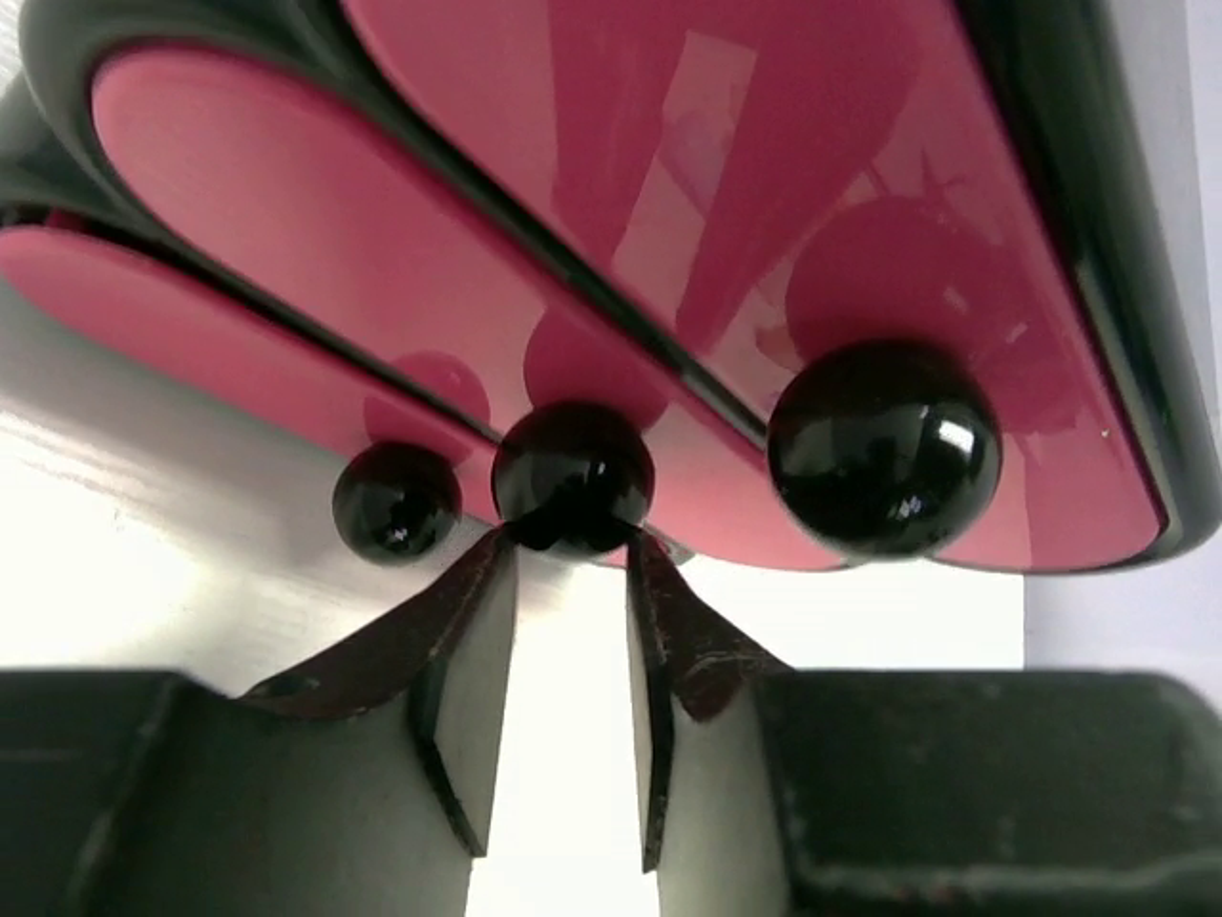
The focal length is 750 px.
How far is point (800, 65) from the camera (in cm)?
6.6
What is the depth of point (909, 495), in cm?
9.4
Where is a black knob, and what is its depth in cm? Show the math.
Position in the image: (884, 444)
Opposite edges: (806, 371), (965, 530)
Span in pixels = sqrt((965 - 806)^2 + (530 - 371)^2) = 225 px
Actual span ≈ 2.9 cm
Depth = focal length * actual span / span in pixels = 750 * 2.9 / 225 = 9.7 cm
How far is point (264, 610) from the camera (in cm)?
19.1
